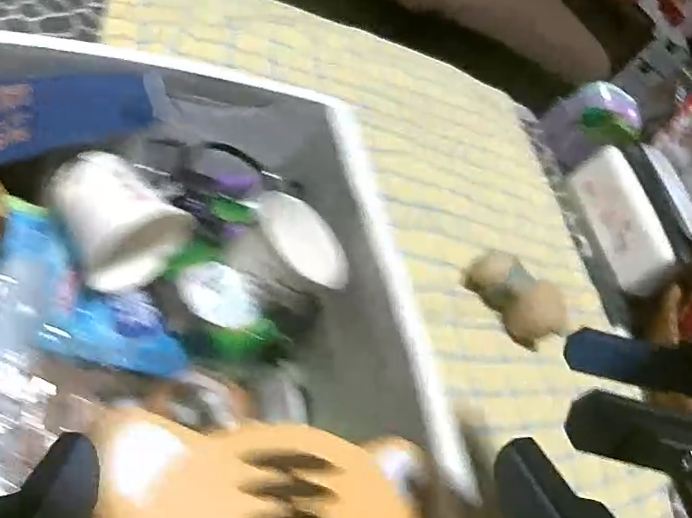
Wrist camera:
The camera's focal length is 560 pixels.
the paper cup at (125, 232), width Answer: Roughly 4.1 cm
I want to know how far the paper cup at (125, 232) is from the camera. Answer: Roughly 21.3 cm
